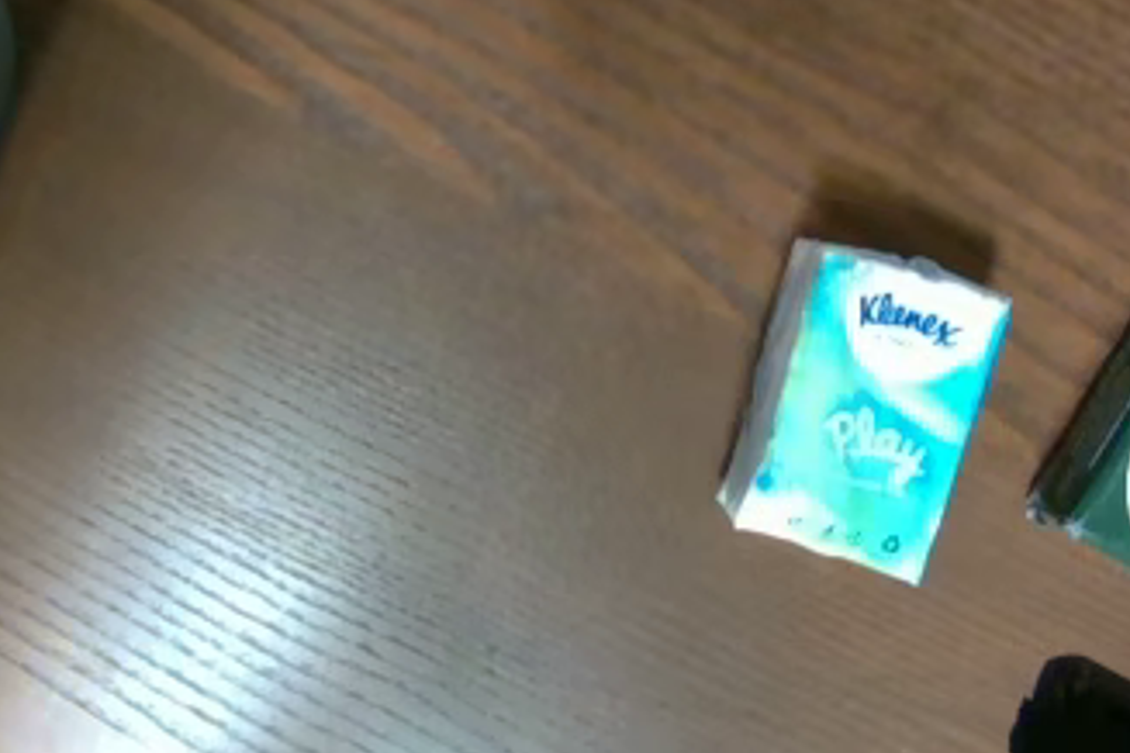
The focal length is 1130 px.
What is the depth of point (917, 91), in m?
0.30
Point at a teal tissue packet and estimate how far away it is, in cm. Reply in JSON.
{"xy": [886, 329], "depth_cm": 27.4}
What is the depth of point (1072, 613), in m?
0.31
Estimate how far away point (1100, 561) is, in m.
0.31
